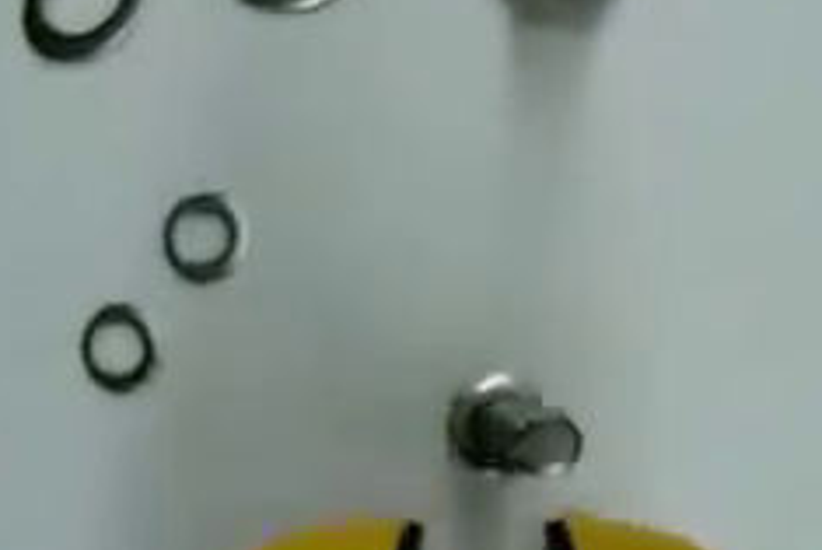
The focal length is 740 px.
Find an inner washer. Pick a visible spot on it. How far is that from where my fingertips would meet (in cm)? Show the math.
Where the fingertips would meet: at (477, 535), depth ≈ 12.5 cm
Inner washer: at (201, 208), depth ≈ 15.5 cm
Ahead = object depth − fingertip depth = 15.5 − 12.5 = 3.0 cm
Right of the fingertips ≈ -5.9 cm
Down from the fingertips ≈ -5.9 cm
Straight-line distance = √(ahead² + right² + down²) = √(3.0² + (-5.9)² + (-5.9)²) = 8.9 cm
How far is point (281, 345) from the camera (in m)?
0.149
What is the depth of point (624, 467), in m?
0.146
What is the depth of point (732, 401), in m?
0.151
